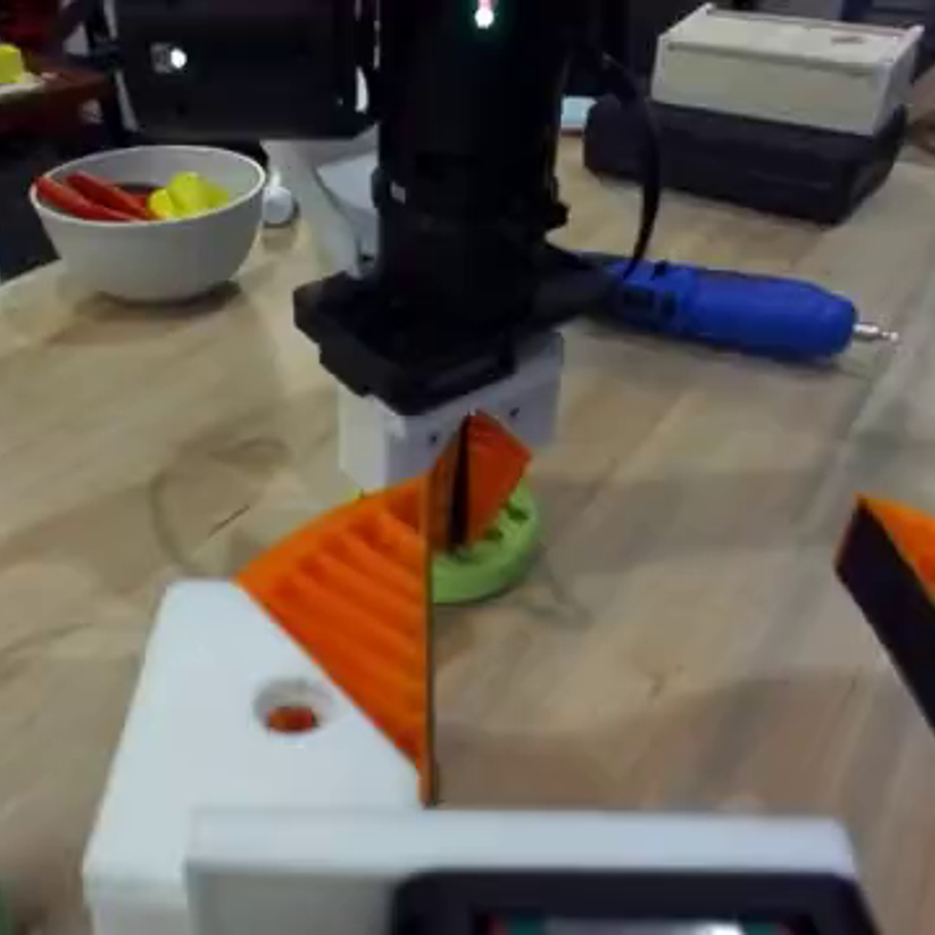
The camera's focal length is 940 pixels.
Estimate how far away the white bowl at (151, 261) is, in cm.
58.7
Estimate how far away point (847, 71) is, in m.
0.730
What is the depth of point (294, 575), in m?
0.163
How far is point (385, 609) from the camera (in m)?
0.156
